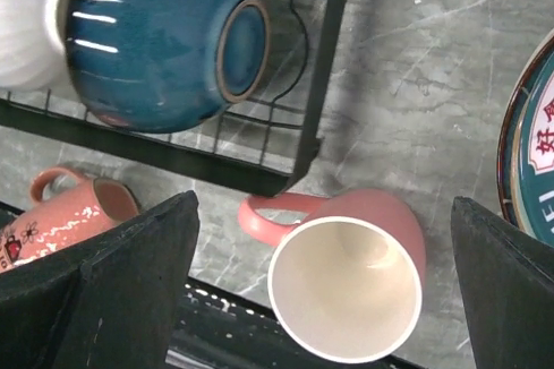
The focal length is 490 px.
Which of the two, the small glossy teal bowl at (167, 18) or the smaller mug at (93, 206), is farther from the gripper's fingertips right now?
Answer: smaller mug
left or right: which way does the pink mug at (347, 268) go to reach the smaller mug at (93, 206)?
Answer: left
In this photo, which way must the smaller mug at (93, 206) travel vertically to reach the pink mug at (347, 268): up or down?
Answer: down
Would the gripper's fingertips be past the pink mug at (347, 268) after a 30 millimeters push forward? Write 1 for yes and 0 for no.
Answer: 0
